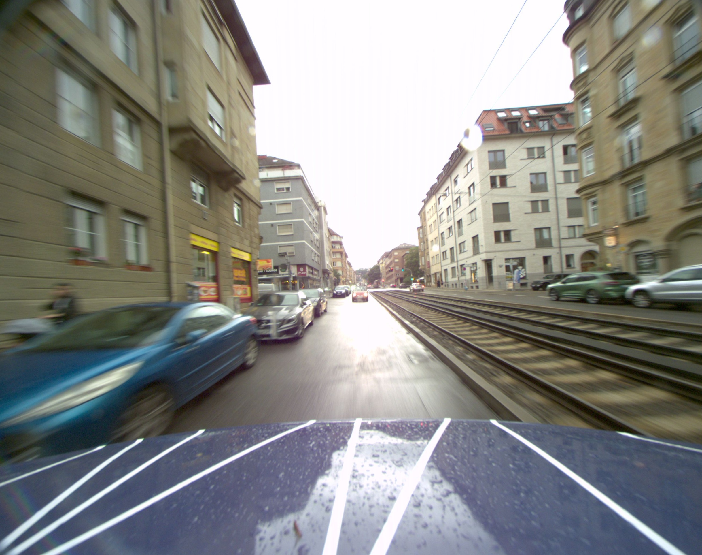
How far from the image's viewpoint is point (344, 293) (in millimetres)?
34636

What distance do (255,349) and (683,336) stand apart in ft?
31.5

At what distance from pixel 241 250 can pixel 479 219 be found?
3030 centimetres

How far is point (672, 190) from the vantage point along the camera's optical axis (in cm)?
1296

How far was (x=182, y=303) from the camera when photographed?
10.1 meters

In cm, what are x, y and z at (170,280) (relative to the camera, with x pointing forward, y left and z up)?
(952, 637, -11)

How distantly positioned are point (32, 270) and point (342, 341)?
704cm

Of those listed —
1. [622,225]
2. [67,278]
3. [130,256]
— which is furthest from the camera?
[622,225]

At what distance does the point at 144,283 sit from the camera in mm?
8513

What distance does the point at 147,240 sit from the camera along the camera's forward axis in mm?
8857

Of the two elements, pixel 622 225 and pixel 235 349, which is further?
pixel 622 225

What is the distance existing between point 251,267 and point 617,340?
665 inches

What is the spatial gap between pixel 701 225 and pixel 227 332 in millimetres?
20690

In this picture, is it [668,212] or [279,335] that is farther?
[668,212]

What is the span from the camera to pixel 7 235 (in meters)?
5.36

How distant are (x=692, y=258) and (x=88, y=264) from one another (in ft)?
80.8

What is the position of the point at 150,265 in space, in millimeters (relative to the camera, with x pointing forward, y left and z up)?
(8849, 6540, 372)

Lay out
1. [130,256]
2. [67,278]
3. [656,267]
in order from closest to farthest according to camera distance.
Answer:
[67,278] < [130,256] < [656,267]

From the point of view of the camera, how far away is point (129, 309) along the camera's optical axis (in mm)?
7825

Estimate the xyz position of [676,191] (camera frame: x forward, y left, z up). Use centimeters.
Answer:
(1276, -1635, 431)

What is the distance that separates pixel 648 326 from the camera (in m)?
6.61

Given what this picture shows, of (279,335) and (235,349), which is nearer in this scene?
(235,349)

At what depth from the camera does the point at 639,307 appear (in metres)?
10.4
